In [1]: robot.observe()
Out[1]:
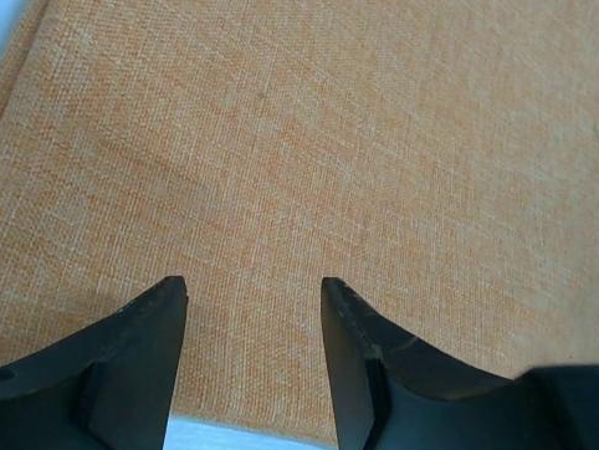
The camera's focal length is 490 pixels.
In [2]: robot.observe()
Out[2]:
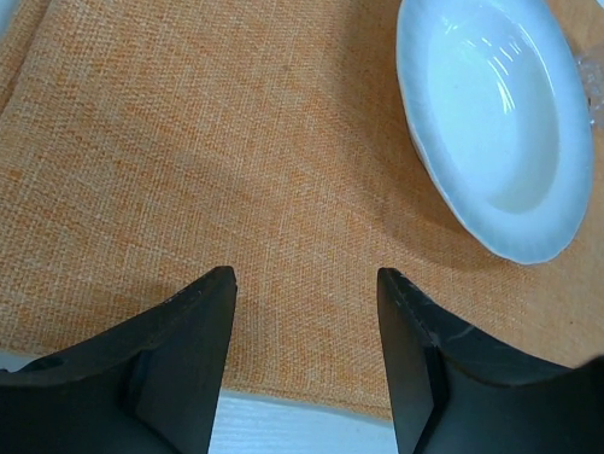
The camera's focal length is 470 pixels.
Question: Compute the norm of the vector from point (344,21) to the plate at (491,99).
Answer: In the real scene, point (344,21) and the plate at (491,99) are separated by 11.5 cm, point to point.

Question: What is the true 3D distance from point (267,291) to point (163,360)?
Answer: The distance of point (267,291) from point (163,360) is about 10.8 cm.

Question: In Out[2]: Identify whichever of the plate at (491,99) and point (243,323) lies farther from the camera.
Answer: Depth comparison of the plate at (491,99) and point (243,323): the farther is the plate at (491,99).

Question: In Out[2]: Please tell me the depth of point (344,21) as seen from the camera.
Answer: Along the camera's viewing axis, point (344,21) is 24.3 cm out.

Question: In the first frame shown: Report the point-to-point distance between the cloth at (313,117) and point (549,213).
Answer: The real-world distance between the cloth at (313,117) and point (549,213) is approximately 18.2 cm.

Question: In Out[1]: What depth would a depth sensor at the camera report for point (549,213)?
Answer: Seen from the camera, point (549,213) lies at a depth of 32.2 cm.

